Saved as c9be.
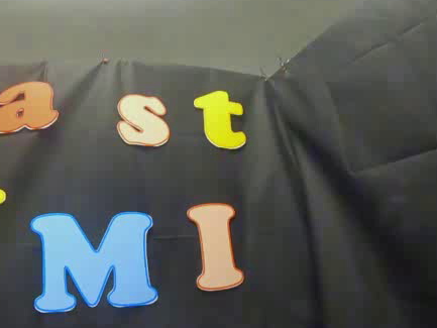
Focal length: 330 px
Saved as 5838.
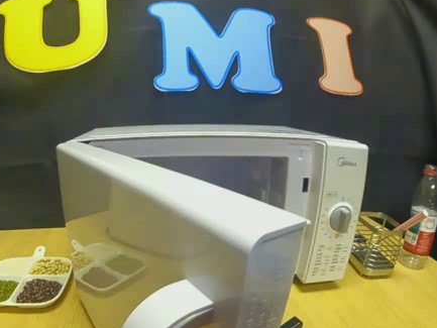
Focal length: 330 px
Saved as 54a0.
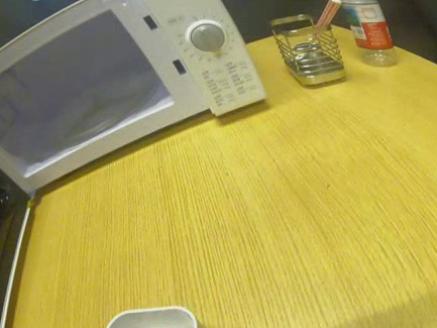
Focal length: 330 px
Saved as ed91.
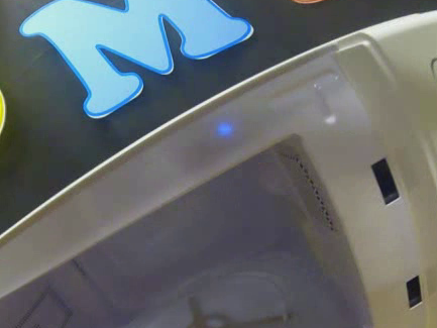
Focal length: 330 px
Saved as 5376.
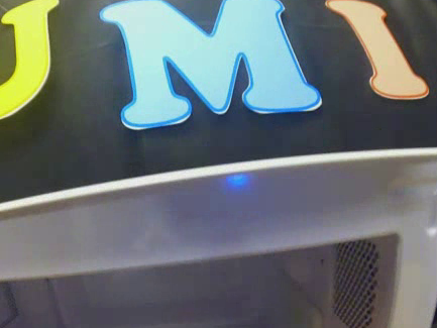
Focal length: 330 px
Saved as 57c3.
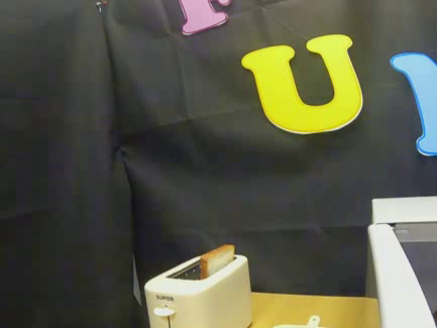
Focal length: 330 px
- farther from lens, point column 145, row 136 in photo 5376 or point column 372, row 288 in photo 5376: point column 145, row 136 in photo 5376
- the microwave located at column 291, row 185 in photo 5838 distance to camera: 0.447 m
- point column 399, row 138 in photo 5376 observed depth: 0.542 m
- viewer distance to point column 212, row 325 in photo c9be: 0.835 m
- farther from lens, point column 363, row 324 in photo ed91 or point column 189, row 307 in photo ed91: point column 189, row 307 in photo ed91
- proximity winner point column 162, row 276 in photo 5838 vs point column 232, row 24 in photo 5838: point column 162, row 276 in photo 5838
